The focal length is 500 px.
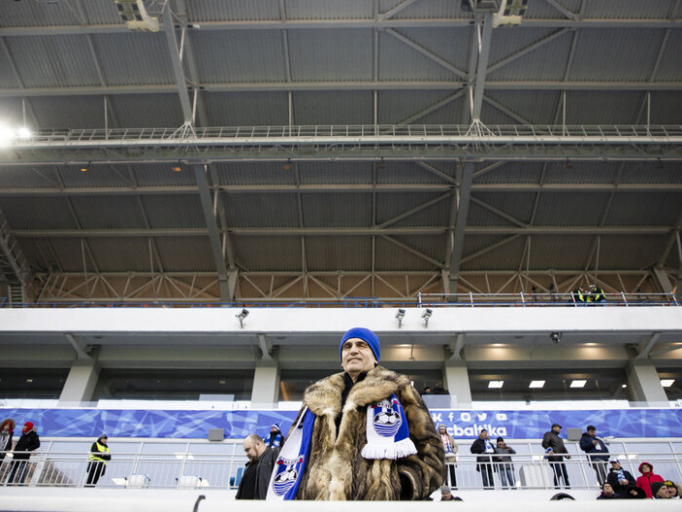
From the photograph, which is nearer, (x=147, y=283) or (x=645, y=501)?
(x=645, y=501)

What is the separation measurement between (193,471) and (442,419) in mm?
7883

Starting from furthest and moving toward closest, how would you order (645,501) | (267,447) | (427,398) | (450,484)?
(427,398)
(450,484)
(267,447)
(645,501)

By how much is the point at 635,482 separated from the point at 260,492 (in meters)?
7.50

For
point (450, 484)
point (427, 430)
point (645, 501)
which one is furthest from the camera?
point (450, 484)

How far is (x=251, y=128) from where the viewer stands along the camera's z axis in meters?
24.1

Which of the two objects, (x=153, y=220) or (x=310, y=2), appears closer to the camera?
(x=310, y=2)

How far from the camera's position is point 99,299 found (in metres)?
28.9

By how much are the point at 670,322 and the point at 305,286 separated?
57.0 ft

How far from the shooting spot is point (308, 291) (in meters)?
29.0

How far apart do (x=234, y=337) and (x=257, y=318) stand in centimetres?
139

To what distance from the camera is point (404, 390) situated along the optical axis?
258cm

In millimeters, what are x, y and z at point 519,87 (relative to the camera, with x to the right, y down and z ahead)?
(8031, -7548, 22550)

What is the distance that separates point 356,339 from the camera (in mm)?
2869

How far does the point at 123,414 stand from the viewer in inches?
668

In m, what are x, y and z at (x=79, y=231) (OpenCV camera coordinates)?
(-14.17, -1.31, 27.55)

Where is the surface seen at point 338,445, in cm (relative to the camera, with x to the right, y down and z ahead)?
(-1, 91, 243)

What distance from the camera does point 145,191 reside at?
1013 inches

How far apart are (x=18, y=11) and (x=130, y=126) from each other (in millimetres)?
6018

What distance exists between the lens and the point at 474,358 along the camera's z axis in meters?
21.3

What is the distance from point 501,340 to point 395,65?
1274 cm

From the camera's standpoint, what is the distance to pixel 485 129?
2154cm

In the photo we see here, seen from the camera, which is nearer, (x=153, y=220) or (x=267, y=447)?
(x=267, y=447)
